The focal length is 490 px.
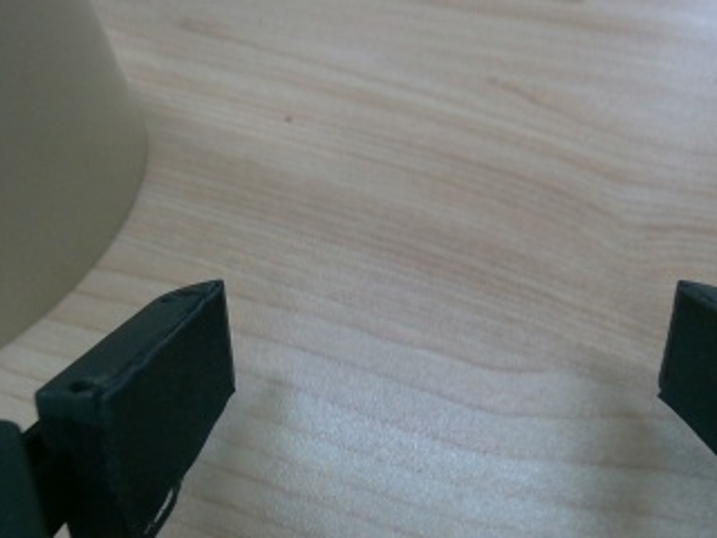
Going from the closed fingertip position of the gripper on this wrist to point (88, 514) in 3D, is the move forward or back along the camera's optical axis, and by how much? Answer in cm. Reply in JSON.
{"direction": "back", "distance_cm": 4.9}

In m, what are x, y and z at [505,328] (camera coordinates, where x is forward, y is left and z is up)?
(0.115, -0.036, -0.014)

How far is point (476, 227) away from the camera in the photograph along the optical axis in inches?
5.12

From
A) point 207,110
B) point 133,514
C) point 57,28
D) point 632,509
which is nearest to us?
point 133,514

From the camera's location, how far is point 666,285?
11.6 centimetres

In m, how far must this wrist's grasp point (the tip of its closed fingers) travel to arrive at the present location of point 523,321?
0.022

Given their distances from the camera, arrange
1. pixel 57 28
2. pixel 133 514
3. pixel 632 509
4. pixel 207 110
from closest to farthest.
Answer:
1. pixel 133 514
2. pixel 632 509
3. pixel 57 28
4. pixel 207 110

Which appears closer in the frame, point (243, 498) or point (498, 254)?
point (243, 498)

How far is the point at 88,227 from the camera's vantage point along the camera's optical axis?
0.129 metres

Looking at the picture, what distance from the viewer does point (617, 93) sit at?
153mm

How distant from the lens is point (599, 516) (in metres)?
0.092

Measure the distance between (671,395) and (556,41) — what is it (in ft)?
0.436

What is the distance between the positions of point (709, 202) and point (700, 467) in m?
0.074

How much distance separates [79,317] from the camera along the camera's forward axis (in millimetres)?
126

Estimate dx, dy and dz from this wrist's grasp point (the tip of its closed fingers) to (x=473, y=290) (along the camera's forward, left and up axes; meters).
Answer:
(0.009, -0.010, 0.001)

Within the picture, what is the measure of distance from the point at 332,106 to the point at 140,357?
11.4cm

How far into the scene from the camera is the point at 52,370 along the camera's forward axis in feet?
0.389

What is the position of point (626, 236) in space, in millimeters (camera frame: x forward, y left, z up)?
(125, -72, 9)

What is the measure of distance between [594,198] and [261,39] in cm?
12.9

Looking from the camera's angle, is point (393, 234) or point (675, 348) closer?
point (675, 348)

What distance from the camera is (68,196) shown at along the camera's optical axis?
122 millimetres

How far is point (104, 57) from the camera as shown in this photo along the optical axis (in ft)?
0.446

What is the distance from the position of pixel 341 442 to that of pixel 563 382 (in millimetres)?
51

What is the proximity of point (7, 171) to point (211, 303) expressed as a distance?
0.060 meters

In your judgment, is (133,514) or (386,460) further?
(386,460)

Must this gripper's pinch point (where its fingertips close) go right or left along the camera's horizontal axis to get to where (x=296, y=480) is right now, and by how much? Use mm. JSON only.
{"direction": "left", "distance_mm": 32}

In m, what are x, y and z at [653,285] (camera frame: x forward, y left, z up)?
(0.117, -0.075, -0.004)
